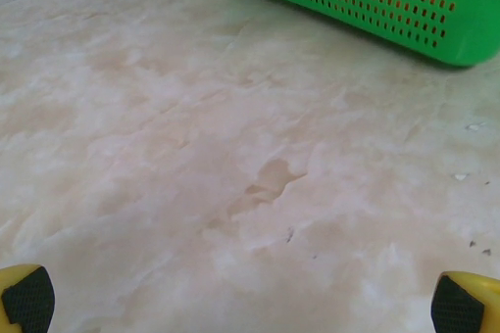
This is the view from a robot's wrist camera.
[request] Quick question: if the gripper goes left, does it move toward the green basket at (x=451, y=4)? Write 1 for yes and 0 for no.
[reply] 0
[request] So the gripper's too close to the green basket at (x=451, y=4) — which way should it move in the image, up or down?
[reply] Down.
